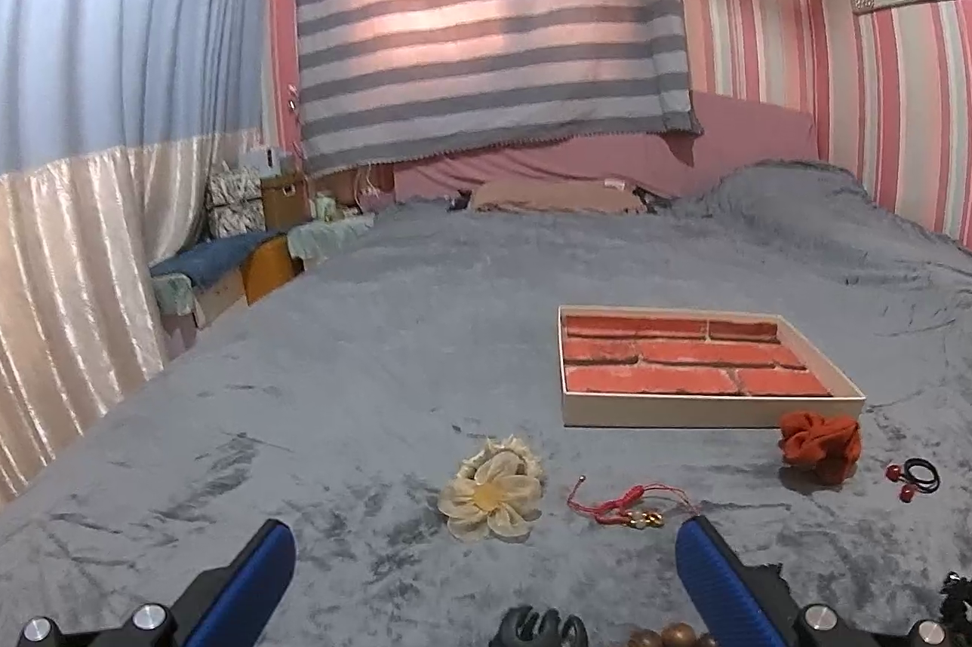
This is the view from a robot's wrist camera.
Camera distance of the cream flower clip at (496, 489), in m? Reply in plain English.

Relative to the camera, the cream flower clip at (496, 489) sits at a depth of 0.321 m.

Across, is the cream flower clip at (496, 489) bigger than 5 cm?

yes

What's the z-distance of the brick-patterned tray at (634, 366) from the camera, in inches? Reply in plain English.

From where the picture was taken, the brick-patterned tray at (634, 366) is about 20.6 in away.

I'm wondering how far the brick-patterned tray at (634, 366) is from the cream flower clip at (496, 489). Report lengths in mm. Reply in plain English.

Measured in 3D, the distance from the cream flower clip at (496, 489) to the brick-patterned tray at (634, 366) is 278 mm.

